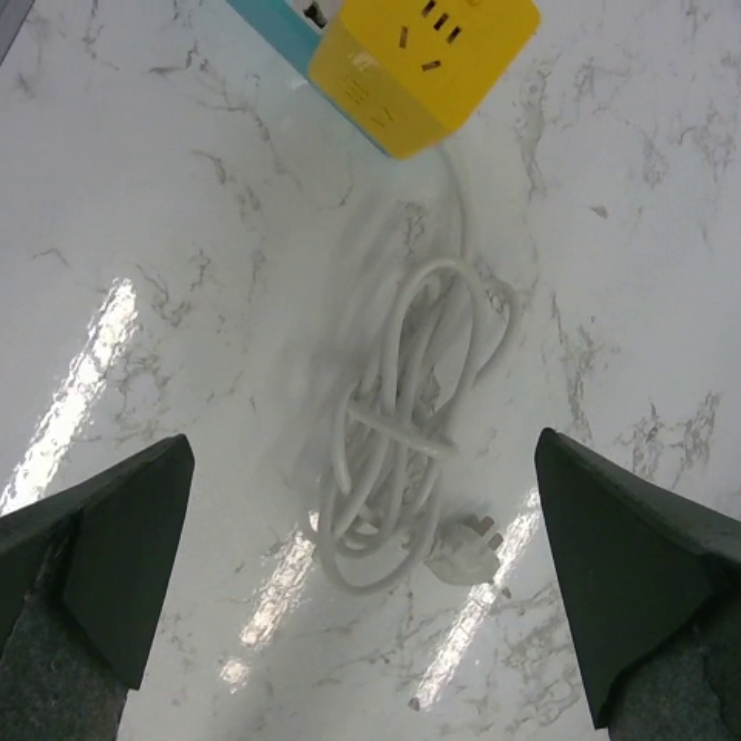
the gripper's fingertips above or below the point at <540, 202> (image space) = below
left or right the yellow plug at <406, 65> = right
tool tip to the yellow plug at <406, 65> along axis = 5.5 inches
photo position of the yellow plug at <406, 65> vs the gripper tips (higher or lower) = higher
